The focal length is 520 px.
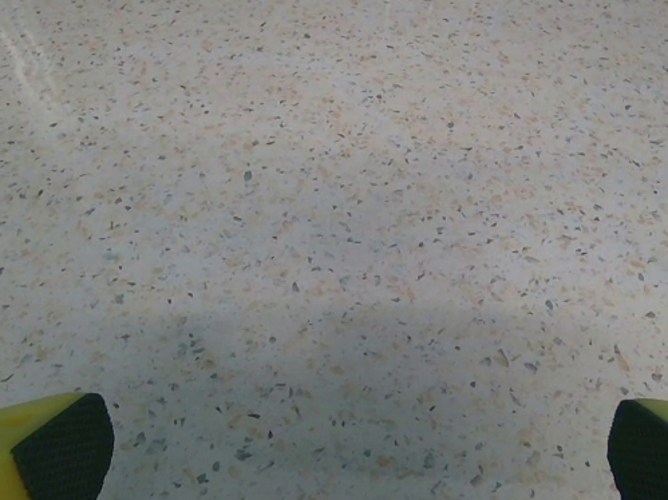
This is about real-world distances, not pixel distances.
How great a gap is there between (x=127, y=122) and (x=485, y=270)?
0.169m

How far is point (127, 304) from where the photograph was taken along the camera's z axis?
18.2 centimetres

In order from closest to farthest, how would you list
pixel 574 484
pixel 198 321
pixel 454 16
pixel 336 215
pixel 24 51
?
1. pixel 574 484
2. pixel 198 321
3. pixel 336 215
4. pixel 24 51
5. pixel 454 16

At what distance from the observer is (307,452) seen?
153 mm

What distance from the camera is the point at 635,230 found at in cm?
20.3

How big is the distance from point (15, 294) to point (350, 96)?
162 mm

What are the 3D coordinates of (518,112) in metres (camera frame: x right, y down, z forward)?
(0.089, -0.066, 0.245)

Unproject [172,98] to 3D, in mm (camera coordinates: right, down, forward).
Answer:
(-76, -72, 246)

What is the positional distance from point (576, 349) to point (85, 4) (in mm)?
307

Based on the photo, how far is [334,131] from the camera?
23.4cm

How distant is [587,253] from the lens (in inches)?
7.75

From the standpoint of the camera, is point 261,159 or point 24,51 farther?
point 24,51

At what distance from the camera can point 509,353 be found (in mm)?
172

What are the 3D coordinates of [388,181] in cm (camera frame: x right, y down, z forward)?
(2.3, -2.9, 21.7)

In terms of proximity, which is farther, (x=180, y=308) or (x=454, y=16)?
(x=454, y=16)

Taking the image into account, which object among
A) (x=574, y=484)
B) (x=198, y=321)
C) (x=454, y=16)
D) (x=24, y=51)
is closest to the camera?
(x=574, y=484)

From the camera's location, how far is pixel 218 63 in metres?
0.263

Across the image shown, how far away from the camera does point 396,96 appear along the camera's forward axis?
25.0 cm

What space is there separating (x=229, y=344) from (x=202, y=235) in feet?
0.155

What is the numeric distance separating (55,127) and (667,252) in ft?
0.861

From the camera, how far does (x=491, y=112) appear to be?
244mm

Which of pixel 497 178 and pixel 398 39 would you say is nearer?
pixel 497 178

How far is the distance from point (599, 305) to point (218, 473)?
139 mm
